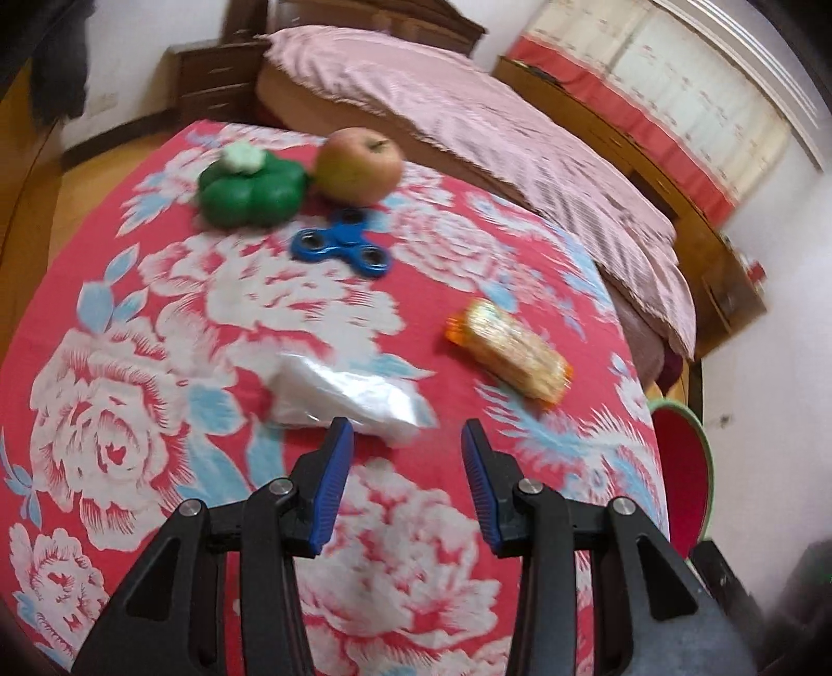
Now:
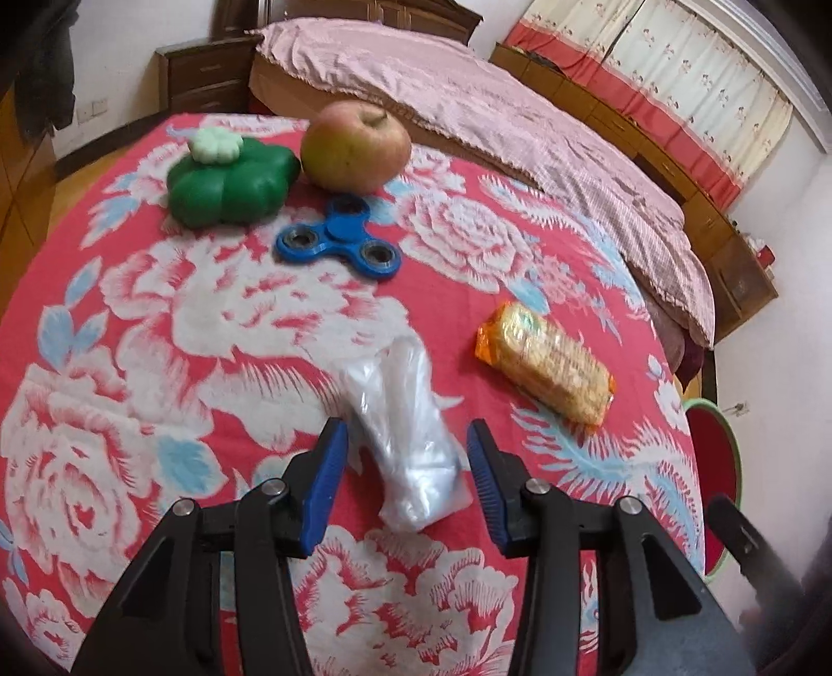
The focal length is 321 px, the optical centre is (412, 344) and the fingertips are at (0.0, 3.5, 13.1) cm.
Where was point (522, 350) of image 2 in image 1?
[487, 337]
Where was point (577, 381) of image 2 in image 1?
[532, 364]
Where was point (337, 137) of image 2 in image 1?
[345, 159]
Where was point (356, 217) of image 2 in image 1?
[356, 225]
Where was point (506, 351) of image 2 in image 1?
[472, 336]
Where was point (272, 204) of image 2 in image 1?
[289, 211]
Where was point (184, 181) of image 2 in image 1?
[213, 186]
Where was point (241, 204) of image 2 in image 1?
[263, 210]
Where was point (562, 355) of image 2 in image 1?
[521, 343]
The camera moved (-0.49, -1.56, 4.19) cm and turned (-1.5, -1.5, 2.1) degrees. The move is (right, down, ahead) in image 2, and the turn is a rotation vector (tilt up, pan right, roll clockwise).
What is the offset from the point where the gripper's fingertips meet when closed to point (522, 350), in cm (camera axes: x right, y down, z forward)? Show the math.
Same point in image 1: (487, 337)
Lens distortion: too large to triangulate
Depth ~ 15.4 cm
Right of the camera ~ 5.5 cm
Down from the camera ~ 0.3 cm
Offset = (right, down, depth) - fingertips = (5.5, 0.3, 15.4) - (0.0, 3.5, 13.1) = (5.5, -3.2, 2.3) cm
Between the fingers? no
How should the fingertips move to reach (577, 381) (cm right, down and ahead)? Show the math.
Same point in image 1: (532, 364)
Lens distortion: too large to triangulate
Depth ~ 16.0 cm
Right of the camera ~ 9.2 cm
Down from the camera ~ 2.1 cm
Offset = (right, down, depth) - fingertips = (9.2, 2.1, 16.0) - (0.0, 3.5, 13.1) = (9.2, -1.4, 2.9) cm
Between the fingers? no
